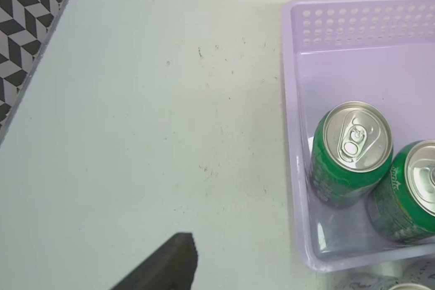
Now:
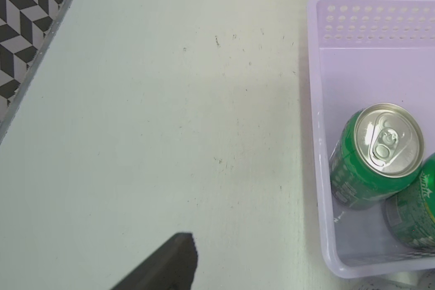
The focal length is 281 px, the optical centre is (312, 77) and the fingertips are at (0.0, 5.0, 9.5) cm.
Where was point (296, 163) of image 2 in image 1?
[279, 166]
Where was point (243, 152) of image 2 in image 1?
[227, 159]
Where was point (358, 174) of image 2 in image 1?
[330, 172]
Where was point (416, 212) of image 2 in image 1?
[390, 205]
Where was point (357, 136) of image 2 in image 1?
[326, 135]
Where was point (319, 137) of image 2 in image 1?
[296, 139]
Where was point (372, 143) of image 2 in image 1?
[341, 141]
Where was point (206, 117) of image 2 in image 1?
[190, 127]
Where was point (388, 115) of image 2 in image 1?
[356, 112]
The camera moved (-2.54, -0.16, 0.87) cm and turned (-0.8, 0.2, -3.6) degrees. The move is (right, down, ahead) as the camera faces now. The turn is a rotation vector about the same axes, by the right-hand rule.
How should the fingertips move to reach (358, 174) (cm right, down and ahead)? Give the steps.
In image 1: (330, 172)
Lens distortion: small
With the camera's turn undone = (330, 172) rotated by (0.8, -0.2, 3.6) degrees = (323, 169)
Shift in x = 323 - 358 = -35 px
Pixels from centre = 323 - 312 = 11 px
Depth = (focal length · move right - pixels from centre · move ahead) / shift = (281 · (-2.54) - 11 · 0.87) / (-35) = (-713.74 - 9.57) / (-35) = -723.31 / (-35) = 20.7 cm
Right of the camera ≈ 3.4 cm
Down from the camera ≈ 6.7 cm
From the fingertips = (right, down, depth) - fingertips = (3.4, 6.7, 20.7) - (0.0, 5.0, 9.5) = (3.4, 1.7, 11.2) cm
If I closed now, would that point be between the fingertips? no
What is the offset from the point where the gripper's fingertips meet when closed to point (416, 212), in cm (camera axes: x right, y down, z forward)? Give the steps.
In image 1: (390, 205)
Lens distortion: small
With the camera's turn undone = (390, 205) rotated by (0.8, -0.2, 3.6) degrees = (380, 205)
Shift in x = 380 - 416 = -36 px
Pixels from centre = 380 - 312 = 68 px
Depth = (focal length · move right - pixels from centre · move ahead) / shift = (281 · (-2.54) - 68 · 0.87) / (-36) = (-713.74 - 59.16) / (-36) = -772.9 / (-36) = 21.5 cm
Right of the camera ≈ 7.9 cm
Down from the camera ≈ 9.6 cm
From the fingertips = (right, down, depth) - fingertips = (7.9, 9.6, 21.5) - (0.0, 5.0, 9.5) = (7.9, 4.6, 12.0) cm
If I closed now, would that point be between the fingertips? no
